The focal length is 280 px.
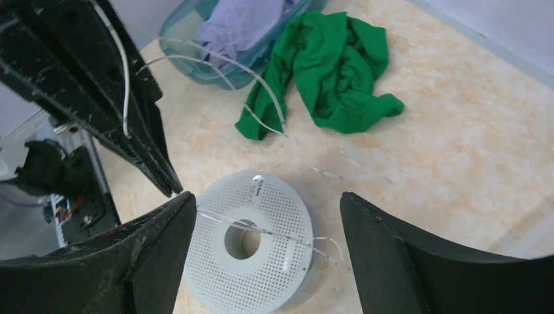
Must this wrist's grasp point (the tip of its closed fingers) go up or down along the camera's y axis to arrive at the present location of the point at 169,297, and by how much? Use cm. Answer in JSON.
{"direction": "down", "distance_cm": 3.4}

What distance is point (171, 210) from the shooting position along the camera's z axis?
11.6cm

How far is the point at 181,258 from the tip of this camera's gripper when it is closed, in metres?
0.05

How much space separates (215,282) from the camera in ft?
1.25

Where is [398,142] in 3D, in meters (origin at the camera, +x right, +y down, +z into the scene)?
(0.193, -0.026, 0.447)

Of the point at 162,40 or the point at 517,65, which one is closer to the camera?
the point at 517,65

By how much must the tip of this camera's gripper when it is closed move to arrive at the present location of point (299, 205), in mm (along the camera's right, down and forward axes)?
(34, 42, 238)

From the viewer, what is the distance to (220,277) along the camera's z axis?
0.38m

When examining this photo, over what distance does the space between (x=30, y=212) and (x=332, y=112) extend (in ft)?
2.24

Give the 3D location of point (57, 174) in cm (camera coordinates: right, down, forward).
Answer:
(-41.7, 3.0, 53.0)

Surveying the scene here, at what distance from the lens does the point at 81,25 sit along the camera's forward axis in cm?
14.3

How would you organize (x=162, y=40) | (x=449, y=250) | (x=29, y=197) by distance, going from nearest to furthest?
(x=449, y=250)
(x=162, y=40)
(x=29, y=197)

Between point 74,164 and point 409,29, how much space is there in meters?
0.75

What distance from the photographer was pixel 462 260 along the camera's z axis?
0.06 metres

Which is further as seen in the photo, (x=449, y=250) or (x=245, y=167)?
(x=245, y=167)

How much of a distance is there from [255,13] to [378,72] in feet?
0.88

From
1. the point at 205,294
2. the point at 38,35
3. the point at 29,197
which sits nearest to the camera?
the point at 38,35

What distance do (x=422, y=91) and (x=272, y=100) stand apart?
25.5 centimetres

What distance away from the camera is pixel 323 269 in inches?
16.17

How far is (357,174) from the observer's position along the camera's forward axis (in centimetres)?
44.7

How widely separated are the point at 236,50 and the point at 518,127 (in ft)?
1.59

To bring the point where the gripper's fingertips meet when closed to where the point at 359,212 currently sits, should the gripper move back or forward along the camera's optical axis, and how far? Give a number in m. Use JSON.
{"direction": "back", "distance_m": 0.030}

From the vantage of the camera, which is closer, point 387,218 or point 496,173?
point 387,218

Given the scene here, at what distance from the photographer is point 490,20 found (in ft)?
1.52

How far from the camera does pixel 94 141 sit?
65.1 cm

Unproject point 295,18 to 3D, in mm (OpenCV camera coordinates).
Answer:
(32, -244, 491)

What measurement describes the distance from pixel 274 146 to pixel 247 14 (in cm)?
27.1
